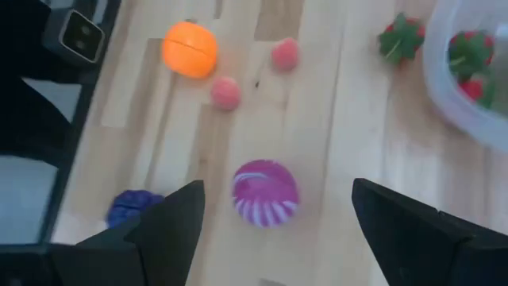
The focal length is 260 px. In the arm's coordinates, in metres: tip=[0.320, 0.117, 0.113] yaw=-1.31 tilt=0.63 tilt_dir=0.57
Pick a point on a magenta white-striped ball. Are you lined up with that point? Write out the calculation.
Magenta white-striped ball: pixel (266, 193)
Where the gripper would land if it went straight down: (295, 196)
Gap right in the image ≈ -0.021 m
Gap up in the image ≈ 0.003 m
Image right, in the arm's axes = (cos(yaw), sin(yaw)) = (cos(-1.31), sin(-1.31)) = (0.258, -0.966)
Image up, in the arm's axes = (-sin(yaw), cos(yaw)) = (0.966, 0.258)
Move = gap right * image right + gap up * image up = -0.021 * (0.258, -0.966) + 0.003 * (0.966, 0.258) = (-0.003, 0.021) m
New position = tip + move = (0.320, 0.117) + (-0.003, 0.021) = (0.317, 0.138) m
Distance to move = sqrt((-0.003)^2 + 0.021^2) = 0.021 m
Lined up (within 0.02 m)? 0.021 >= 0.02, so no
